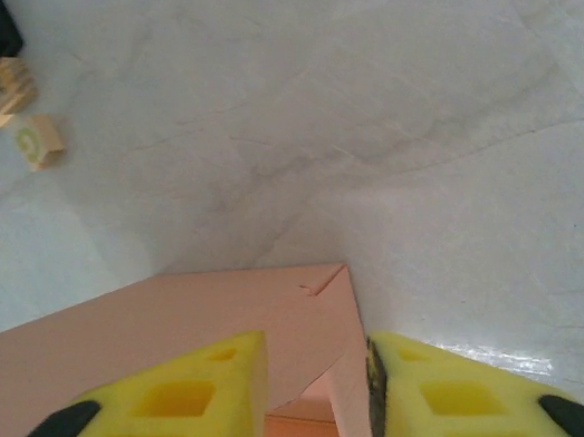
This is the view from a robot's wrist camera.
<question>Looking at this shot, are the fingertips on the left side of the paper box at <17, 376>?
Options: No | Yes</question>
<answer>No</answer>
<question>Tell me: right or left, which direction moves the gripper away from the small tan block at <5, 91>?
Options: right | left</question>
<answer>right</answer>
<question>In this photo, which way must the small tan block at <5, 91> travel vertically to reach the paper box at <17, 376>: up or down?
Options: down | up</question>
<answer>down</answer>
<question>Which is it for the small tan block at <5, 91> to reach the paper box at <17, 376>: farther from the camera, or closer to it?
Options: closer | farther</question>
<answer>closer</answer>
